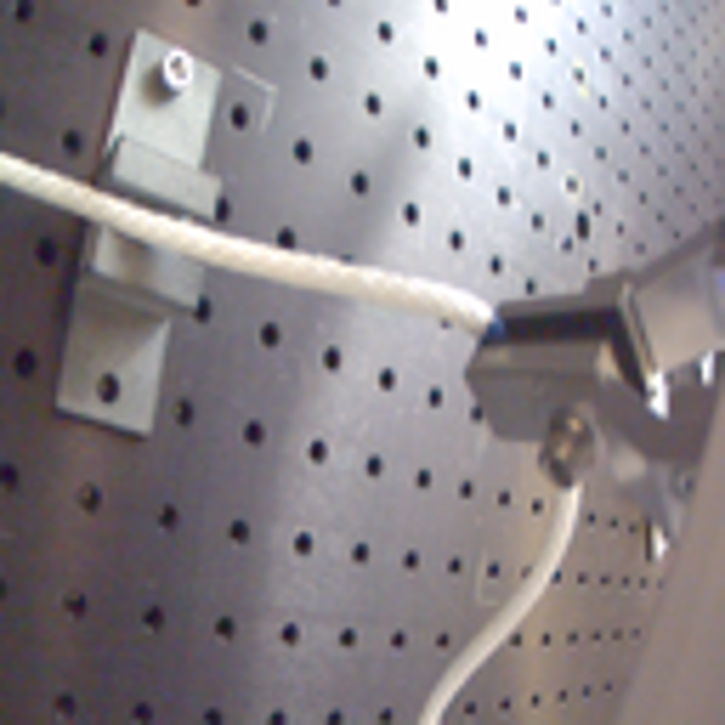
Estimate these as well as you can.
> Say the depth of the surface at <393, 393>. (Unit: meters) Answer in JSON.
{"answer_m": 0.224}
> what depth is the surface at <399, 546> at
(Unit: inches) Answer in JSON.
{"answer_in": 8.9}
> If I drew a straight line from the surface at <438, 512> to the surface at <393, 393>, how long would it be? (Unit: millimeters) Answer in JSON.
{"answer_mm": 44}
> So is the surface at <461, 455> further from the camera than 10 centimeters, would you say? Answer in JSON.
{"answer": true}
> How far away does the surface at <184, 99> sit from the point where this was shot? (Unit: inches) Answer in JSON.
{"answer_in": 6.7}
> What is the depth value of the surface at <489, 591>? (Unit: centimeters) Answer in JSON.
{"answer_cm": 25.8}
